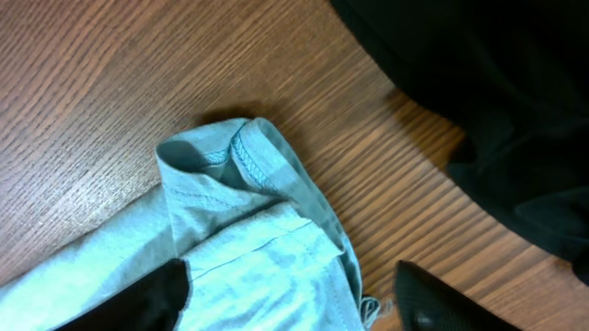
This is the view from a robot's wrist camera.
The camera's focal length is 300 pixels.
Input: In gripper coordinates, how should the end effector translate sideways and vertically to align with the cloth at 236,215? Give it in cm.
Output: 3.1 centimetres to the left and 2.2 centimetres down
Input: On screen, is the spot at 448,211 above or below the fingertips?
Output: above
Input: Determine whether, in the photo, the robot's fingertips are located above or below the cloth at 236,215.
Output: below
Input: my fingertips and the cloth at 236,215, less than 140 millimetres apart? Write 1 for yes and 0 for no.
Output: 1
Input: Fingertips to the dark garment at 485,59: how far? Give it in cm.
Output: ~13.1 centimetres
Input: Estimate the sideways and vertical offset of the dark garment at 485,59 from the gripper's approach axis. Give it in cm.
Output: 9.0 centimetres to the right and 5.8 centimetres up
